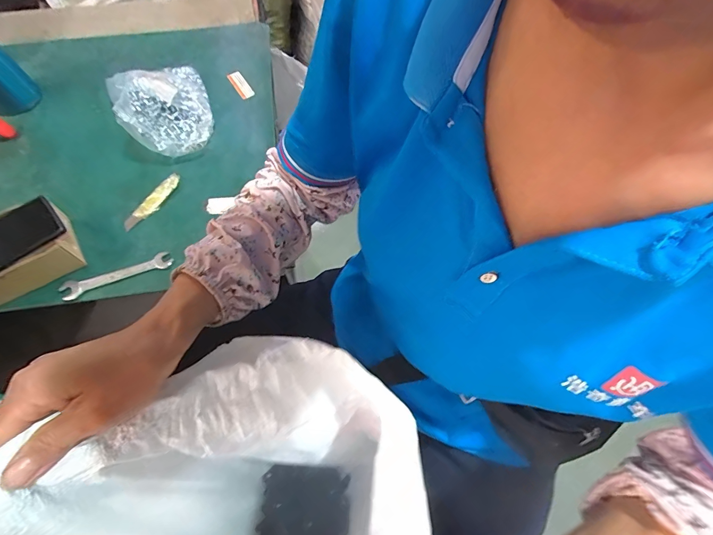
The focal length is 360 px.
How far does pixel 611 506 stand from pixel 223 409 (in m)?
0.317

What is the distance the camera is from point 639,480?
267 millimetres

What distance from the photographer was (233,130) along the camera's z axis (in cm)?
64.8

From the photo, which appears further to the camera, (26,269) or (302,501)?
(302,501)

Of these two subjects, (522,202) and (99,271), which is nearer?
(522,202)

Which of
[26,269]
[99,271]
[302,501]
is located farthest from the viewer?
[302,501]

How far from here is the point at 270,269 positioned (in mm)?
350

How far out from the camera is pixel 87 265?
0.482 meters

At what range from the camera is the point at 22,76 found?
63.1cm

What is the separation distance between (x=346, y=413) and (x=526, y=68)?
412 millimetres

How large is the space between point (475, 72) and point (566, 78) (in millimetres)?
40

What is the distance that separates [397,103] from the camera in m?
0.226

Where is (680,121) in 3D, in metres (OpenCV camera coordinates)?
(0.119, -0.054, 0.133)

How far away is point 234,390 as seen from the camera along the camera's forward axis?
30.6cm

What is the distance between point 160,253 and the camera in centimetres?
50.6

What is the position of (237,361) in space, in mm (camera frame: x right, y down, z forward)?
(-101, 80, 306)

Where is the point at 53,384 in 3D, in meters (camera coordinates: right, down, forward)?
(-0.180, 0.070, 0.214)

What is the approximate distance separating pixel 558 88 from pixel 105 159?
677mm

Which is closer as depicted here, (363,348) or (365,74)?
(365,74)

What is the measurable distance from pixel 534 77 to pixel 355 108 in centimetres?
12.9

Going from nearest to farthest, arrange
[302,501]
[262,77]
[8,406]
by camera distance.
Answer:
[8,406]
[262,77]
[302,501]

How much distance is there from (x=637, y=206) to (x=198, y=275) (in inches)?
10.90

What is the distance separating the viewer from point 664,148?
138mm
